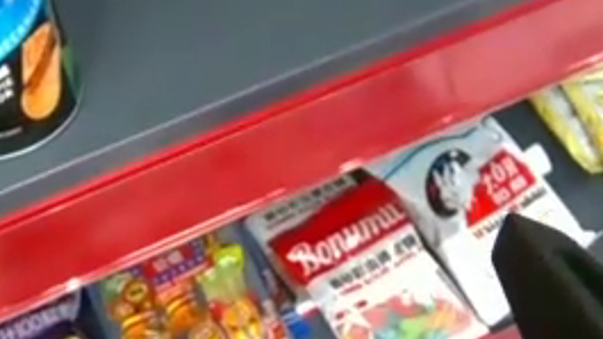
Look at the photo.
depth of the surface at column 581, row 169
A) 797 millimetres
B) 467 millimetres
A
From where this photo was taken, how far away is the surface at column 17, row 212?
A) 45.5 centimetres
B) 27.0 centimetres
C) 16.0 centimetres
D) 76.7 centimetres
B
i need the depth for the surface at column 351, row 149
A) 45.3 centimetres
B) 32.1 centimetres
B
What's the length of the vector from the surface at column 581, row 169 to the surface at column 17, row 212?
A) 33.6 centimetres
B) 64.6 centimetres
B
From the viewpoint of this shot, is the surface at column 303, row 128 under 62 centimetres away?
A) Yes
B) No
A
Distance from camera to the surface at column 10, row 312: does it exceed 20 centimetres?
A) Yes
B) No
A
